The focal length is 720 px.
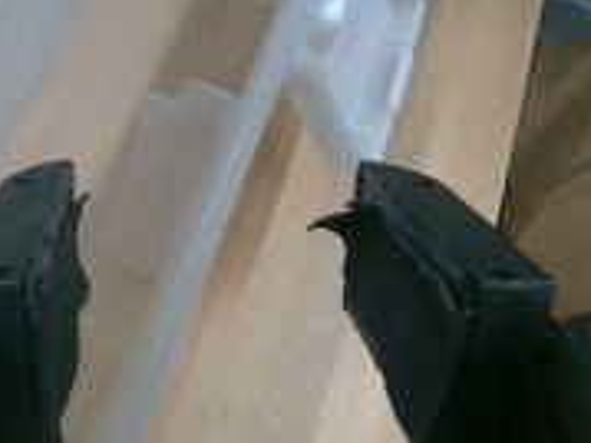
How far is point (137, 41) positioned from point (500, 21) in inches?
5.91

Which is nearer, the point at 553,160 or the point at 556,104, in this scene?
the point at 553,160

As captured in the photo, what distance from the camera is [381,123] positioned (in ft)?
0.664

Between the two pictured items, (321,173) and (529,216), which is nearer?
(321,173)

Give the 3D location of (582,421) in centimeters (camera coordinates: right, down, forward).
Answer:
(2.6, 1.8, 7.1)

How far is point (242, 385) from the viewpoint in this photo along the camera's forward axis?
21.7 centimetres

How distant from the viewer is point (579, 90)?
328 millimetres

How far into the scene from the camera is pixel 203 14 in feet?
0.884

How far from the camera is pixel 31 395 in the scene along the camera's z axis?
0.252 ft

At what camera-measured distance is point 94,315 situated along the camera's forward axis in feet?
0.693

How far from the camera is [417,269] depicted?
91 millimetres

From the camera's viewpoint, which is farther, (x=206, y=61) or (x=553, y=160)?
(x=553, y=160)

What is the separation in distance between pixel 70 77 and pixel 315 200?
0.311 ft

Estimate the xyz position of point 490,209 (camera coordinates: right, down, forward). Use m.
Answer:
(0.067, -0.004, 0.270)

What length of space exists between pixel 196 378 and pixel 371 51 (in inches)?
4.17

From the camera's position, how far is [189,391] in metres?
0.211

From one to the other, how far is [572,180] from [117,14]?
0.547 ft
